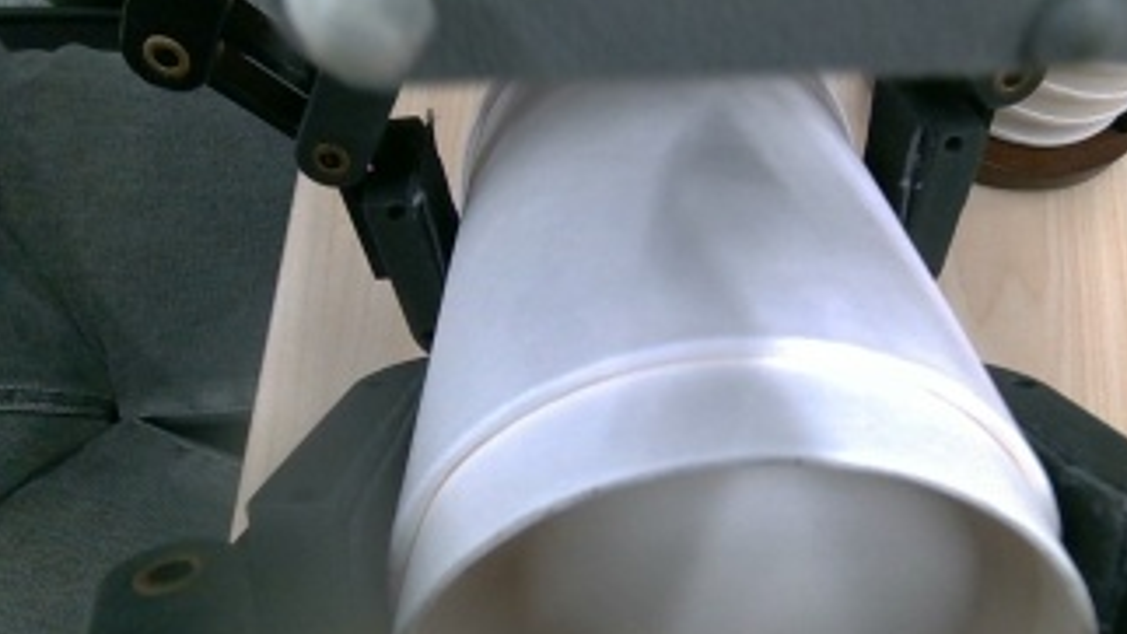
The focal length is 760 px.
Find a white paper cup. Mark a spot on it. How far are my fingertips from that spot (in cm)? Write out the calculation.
Where the fingertips would meet: at (682, 404), depth ~ 11.2 cm
White paper cup: at (740, 583), depth ~ 8.7 cm
Forward = object depth - fingertip depth = 8.7 - 11.2 = -2.5 cm
Right of the fingertips ~ 0.5 cm
Down from the fingertips ~ 1.9 cm
Total distance = sqrt(forward**2 + right**2 + down**2) = sqrt((-2.5)**2 + 0.5**2 + 1.9**2) = 3.2 cm
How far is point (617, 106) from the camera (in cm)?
9.1
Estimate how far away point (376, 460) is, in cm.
7.5
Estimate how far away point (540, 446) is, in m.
0.060
